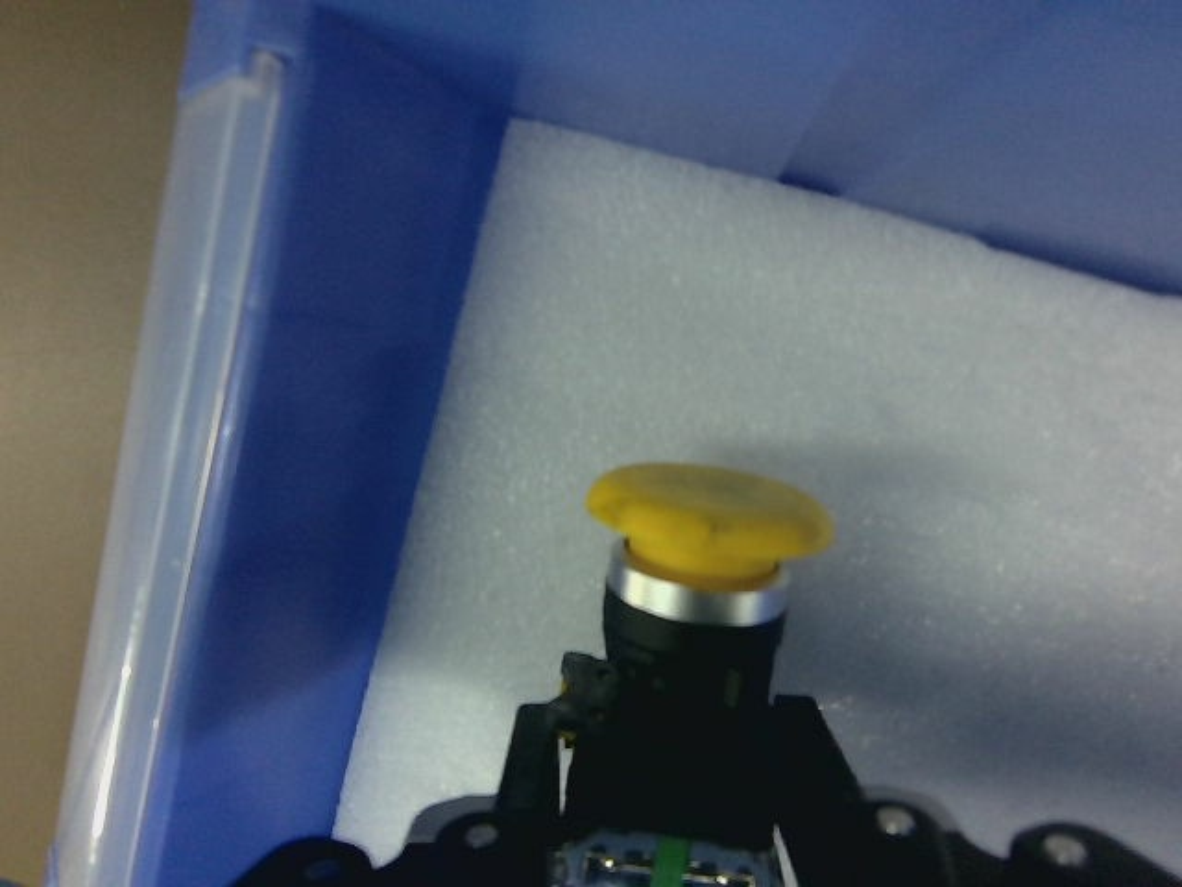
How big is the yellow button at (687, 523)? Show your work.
True size ≈ 3.8 cm
Opposite edges: (588, 504), (819, 550)
Size in the image = √((819 - 588)² + (550 - 504)²) = 236 px
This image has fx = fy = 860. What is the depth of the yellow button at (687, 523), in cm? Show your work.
Distance = focal length × true size / size in the image = 860 × 3.8 / 236 = 13.8 cm
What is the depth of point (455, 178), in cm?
15.3
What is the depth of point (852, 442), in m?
0.16
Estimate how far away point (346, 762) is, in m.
0.18
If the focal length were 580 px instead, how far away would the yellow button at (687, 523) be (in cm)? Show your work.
Distance = focal length × true size / size in the image = 580 × 3.8 / 236 = 9.3 cm
